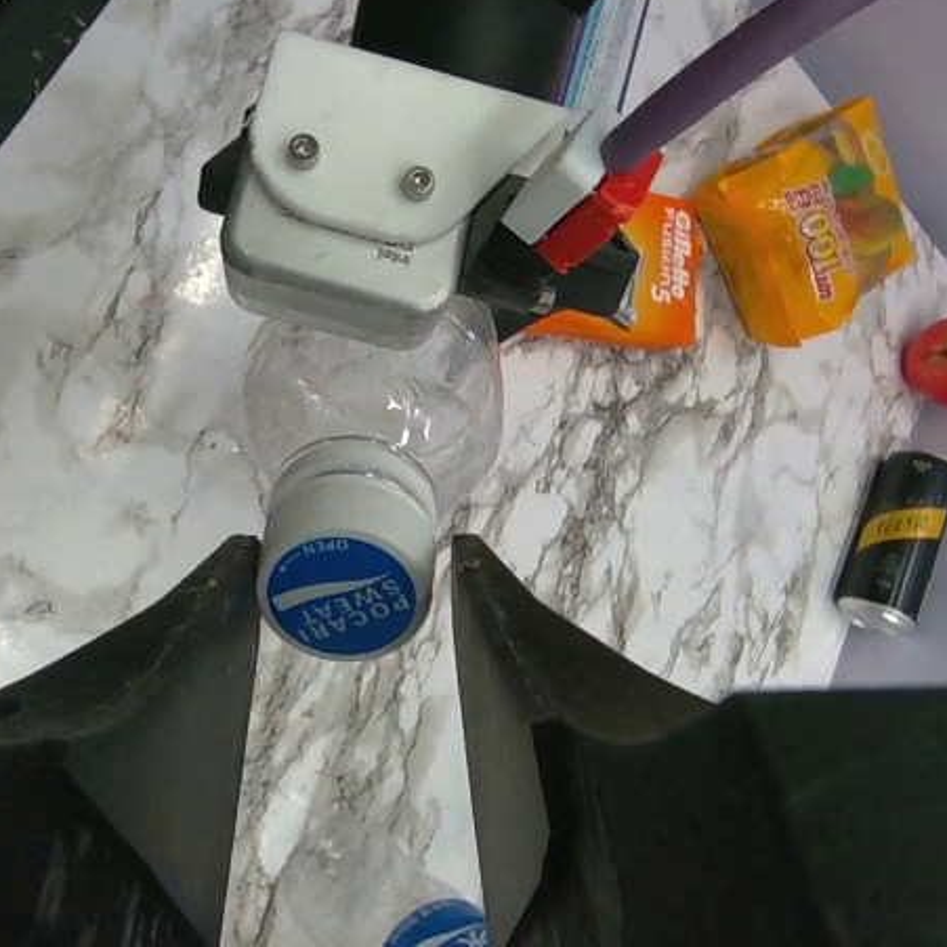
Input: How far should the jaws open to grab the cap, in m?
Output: 0.028
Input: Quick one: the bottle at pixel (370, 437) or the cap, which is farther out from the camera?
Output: bottle
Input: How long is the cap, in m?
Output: 0.040
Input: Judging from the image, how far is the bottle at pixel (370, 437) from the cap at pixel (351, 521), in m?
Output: 0.028
